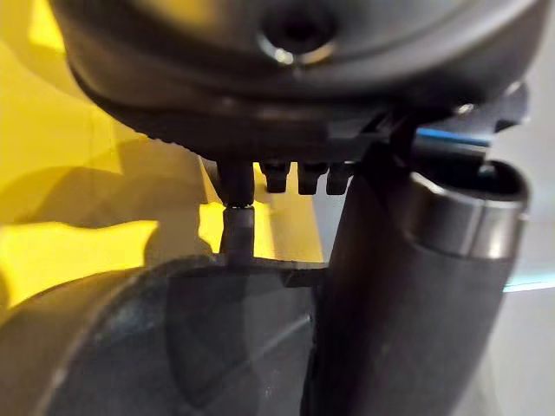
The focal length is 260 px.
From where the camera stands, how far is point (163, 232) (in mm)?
114

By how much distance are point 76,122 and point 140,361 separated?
0.081 m

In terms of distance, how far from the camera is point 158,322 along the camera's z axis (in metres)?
0.084

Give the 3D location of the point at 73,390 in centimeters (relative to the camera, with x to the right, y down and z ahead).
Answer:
(-5.1, 3.9, 6.0)

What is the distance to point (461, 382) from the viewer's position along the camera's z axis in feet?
0.180

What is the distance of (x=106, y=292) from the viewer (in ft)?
0.251

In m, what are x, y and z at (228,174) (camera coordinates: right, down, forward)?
(-0.025, -0.020, 0.108)

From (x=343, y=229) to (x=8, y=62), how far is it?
0.348 feet

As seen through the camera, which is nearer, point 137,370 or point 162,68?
point 162,68

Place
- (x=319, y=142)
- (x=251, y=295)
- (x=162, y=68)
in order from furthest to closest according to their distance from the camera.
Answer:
(x=251, y=295)
(x=319, y=142)
(x=162, y=68)

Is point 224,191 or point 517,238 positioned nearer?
point 517,238

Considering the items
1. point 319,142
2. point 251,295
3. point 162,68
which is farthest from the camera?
point 251,295

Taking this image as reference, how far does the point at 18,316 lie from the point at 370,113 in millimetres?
98

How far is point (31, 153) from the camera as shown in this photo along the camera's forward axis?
75 millimetres

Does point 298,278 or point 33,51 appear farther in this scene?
point 298,278

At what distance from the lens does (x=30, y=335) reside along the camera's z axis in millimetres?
61

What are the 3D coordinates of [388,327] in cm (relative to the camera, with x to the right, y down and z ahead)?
(2.0, 2.1, 5.2)

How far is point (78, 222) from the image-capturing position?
0.084 metres

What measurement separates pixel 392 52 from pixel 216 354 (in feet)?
0.378

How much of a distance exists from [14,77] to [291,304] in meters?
0.128

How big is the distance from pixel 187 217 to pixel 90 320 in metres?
0.067

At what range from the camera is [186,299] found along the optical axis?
0.093 m

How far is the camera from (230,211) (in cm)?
13.4
